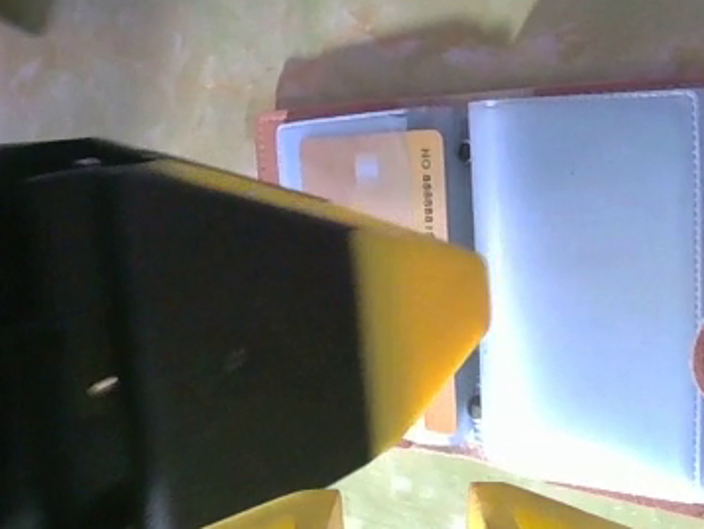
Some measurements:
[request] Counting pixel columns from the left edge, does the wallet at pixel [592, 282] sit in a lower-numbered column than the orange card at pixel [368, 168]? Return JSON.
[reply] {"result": "no"}
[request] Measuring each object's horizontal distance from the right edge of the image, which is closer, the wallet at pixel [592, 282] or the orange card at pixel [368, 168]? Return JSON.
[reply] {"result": "the wallet"}
